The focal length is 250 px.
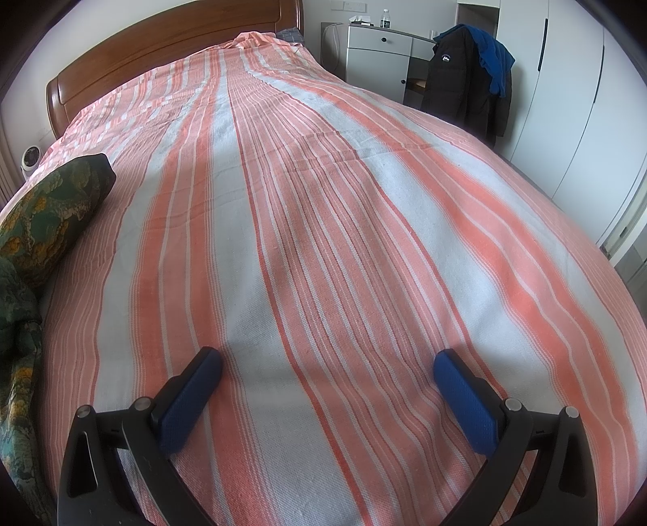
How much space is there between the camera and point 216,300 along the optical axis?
4.38 inches

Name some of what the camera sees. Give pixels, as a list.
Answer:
- wooden headboard (162, 45)
- dark jacket (464, 77)
- white cabinet (375, 56)

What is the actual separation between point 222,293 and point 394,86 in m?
1.695

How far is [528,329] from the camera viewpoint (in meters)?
0.093

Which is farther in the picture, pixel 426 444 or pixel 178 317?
pixel 178 317

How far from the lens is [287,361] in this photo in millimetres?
95

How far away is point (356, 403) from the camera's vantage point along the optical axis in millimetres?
85

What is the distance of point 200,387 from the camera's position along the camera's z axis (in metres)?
0.078

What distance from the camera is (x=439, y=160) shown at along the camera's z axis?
18.0 centimetres

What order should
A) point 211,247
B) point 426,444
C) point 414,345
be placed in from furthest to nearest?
1. point 211,247
2. point 414,345
3. point 426,444

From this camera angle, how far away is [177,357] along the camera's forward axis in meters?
0.093

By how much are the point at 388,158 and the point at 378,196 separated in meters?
0.052

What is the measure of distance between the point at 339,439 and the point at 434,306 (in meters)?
0.071

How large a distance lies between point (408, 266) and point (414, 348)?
42mm

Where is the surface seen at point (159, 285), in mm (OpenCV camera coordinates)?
(-90, 5, 115)

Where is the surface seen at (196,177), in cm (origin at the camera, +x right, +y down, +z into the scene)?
(-10.6, -8.2, 17.8)

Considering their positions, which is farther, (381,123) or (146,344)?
(381,123)

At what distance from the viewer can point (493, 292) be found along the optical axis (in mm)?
109
